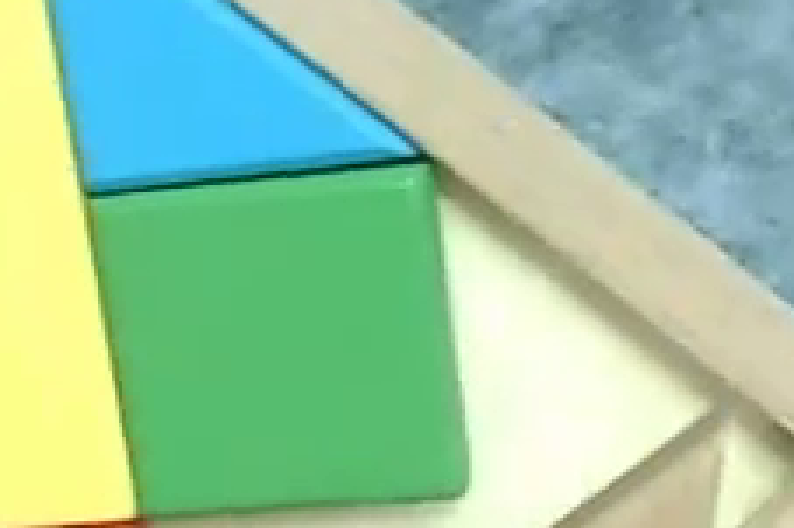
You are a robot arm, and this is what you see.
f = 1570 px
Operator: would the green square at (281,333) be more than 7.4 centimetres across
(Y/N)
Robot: N
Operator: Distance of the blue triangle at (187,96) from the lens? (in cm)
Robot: ~16.0 centimetres
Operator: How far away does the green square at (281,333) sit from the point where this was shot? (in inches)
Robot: ~6.5 inches
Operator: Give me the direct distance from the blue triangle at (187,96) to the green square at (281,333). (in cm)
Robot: ~2.6 centimetres
